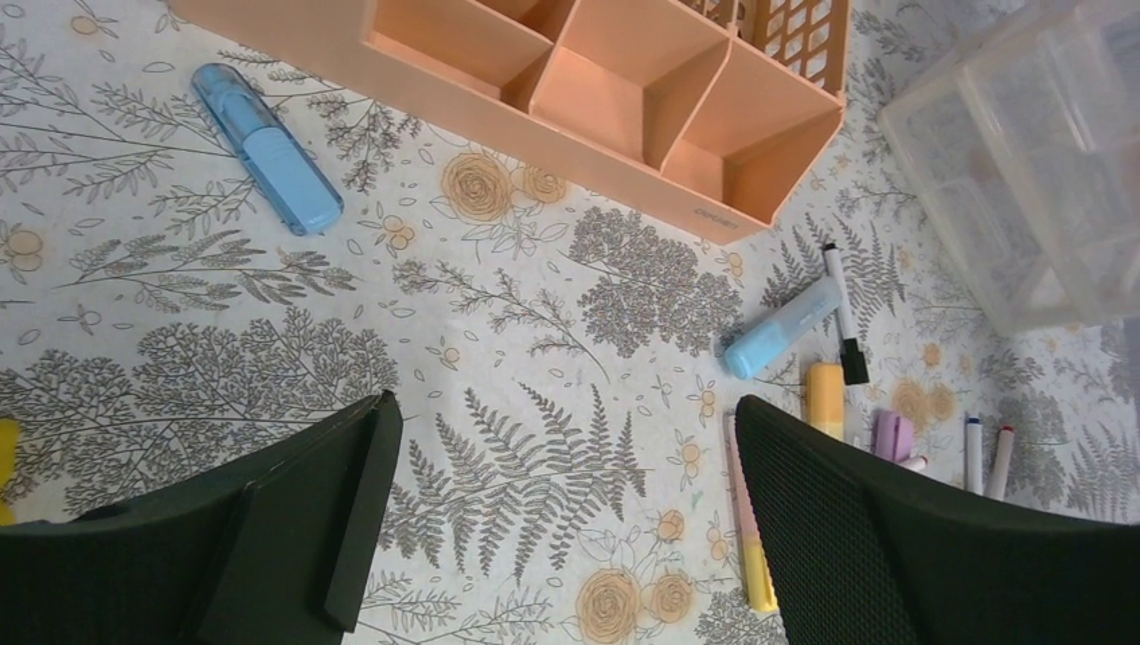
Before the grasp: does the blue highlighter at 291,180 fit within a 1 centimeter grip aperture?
No
